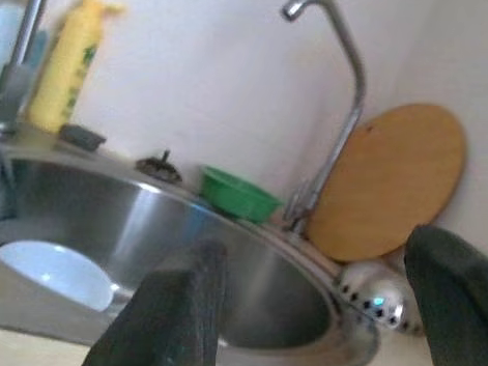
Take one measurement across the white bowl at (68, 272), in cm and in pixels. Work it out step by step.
Real span ≈ 13.2 cm
Opposite edges: (9, 243), (112, 295)
Span in pixels = √((112 - 9)² + (295 - 243)²) = 115 px
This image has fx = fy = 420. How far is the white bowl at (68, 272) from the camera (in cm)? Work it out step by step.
Distance from the camera = focal length · real span / span in pixels = 420 · 13.2 / 115 = 48.2 cm
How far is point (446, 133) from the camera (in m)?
0.627
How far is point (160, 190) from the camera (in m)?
0.586
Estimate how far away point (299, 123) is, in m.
0.770
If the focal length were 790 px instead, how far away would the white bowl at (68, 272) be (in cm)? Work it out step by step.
Distance from the camera = focal length · real span / span in pixels = 790 · 13.2 / 115 = 90.7 cm
